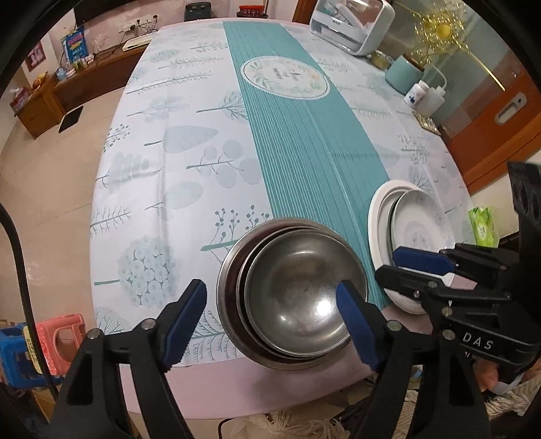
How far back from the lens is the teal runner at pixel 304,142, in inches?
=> 12.2 inches
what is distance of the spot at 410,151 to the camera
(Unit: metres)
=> 0.371 metres
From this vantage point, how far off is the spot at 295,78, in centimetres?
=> 37.4 centimetres
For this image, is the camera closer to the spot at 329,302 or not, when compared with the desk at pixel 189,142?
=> yep
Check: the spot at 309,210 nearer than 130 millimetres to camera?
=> nope
